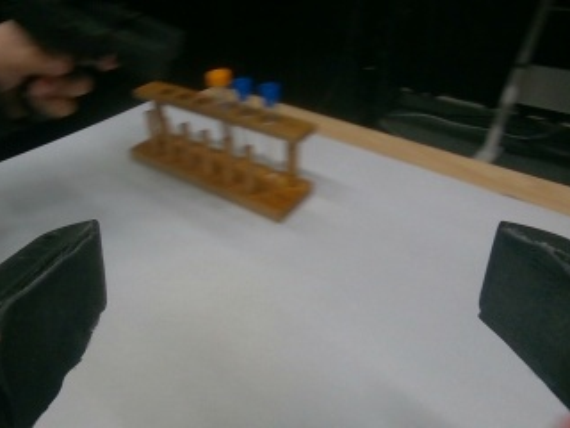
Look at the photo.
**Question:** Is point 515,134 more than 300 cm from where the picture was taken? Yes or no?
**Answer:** no

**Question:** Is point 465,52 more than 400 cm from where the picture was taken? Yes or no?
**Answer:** no

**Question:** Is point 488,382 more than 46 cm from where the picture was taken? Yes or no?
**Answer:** no

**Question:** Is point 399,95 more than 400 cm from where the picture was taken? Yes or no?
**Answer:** no

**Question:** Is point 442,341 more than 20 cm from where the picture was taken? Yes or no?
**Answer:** yes

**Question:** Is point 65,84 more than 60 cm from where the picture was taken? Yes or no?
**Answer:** no

